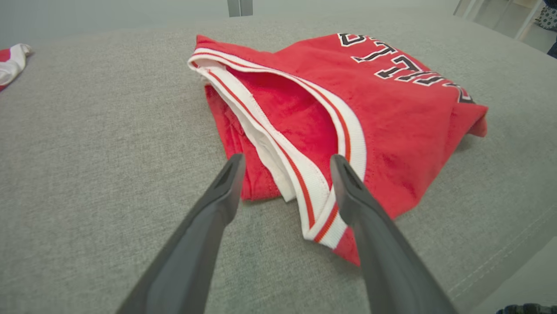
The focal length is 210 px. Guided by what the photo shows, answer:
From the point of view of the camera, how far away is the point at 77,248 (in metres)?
0.117

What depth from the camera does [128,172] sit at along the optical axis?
0.479 ft

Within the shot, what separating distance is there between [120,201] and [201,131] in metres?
0.073

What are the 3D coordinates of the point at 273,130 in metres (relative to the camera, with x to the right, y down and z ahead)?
(-0.004, -0.014, 0.155)

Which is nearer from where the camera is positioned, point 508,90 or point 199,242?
point 199,242

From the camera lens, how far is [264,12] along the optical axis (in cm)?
68.1

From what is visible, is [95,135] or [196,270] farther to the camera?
[95,135]

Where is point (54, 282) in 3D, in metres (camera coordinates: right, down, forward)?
(-0.121, 0.072, 0.107)

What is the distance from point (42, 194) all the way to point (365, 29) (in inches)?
16.34

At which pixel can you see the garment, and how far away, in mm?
(383, 100), 155 mm

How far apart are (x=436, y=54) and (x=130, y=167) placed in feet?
1.239

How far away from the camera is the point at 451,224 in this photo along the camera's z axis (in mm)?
148

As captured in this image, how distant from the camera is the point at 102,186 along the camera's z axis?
0.138m

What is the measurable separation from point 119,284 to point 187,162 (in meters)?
0.080

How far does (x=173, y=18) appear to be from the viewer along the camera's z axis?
0.591 meters

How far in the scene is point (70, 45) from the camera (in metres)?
0.276

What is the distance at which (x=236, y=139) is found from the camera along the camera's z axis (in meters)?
0.161

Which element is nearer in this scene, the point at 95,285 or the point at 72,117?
the point at 95,285
